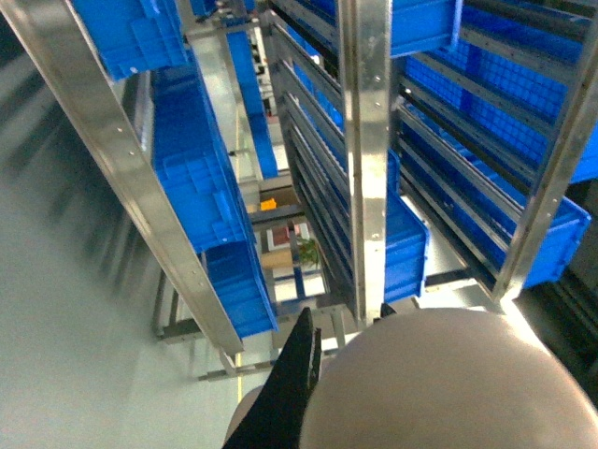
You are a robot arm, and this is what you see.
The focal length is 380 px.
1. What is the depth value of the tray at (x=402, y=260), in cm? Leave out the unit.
125
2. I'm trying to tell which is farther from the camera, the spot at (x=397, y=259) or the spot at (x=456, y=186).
spot at (x=456, y=186)
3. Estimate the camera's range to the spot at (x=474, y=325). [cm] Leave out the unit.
7
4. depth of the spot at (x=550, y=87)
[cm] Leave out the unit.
101
